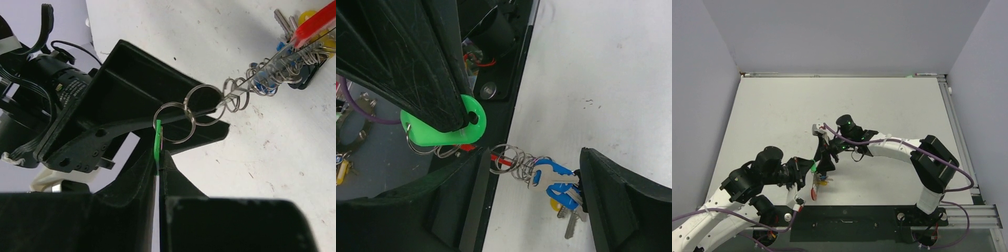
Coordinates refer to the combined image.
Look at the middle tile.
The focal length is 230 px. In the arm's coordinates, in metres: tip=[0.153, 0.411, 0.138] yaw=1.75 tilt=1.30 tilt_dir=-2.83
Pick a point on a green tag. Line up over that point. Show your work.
Green tag: pixel (435, 138)
Going straight down, the gripper lands at: (534, 153)
Error right in the picture ≈ -0.022 m
Error up in the picture ≈ -0.005 m, ignoring height (the point only appears above the landing spot because of the viewpoint)
Picture right, in the arm's axes = (cos(yaw), sin(yaw)) = (cos(1.75), sin(1.75)) = (-0.178, 0.984)
Picture up, in the arm's axes = (-sin(yaw), cos(yaw)) = (-0.984, -0.178)
Move = error right · picture right + error up · picture up = -0.022 · (-0.178, 0.984) + (-0.005) · (-0.984, -0.178) = (0.009, -0.021) m
New position = tip + move = (0.153, 0.411) + (0.009, -0.021) = (0.162, 0.390) m
Distance to move = √(0.009² + (-0.021)²) = 0.023 m
Lined up before moving (within 0.02 m)? 0.023 ≥ 0.02, so no
